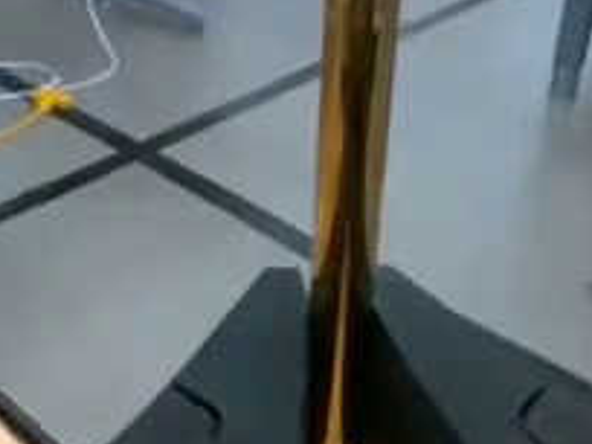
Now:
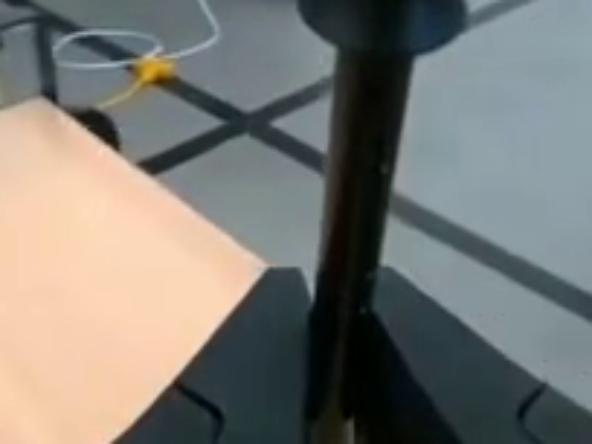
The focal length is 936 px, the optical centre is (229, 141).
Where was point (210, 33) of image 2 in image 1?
[108, 64]
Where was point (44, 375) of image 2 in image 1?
out of view
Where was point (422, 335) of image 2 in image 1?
on the gripper
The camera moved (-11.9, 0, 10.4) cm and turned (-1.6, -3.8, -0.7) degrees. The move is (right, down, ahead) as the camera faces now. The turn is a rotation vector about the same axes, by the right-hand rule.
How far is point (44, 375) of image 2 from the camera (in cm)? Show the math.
Same point in image 1: out of view, so can't triangulate
Estimated depth ≈ 21.9 cm
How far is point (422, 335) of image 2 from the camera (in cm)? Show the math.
Same point in image 1: it moves with the camera, so can't triangulate
Estimated depth ≈ 8.4 cm
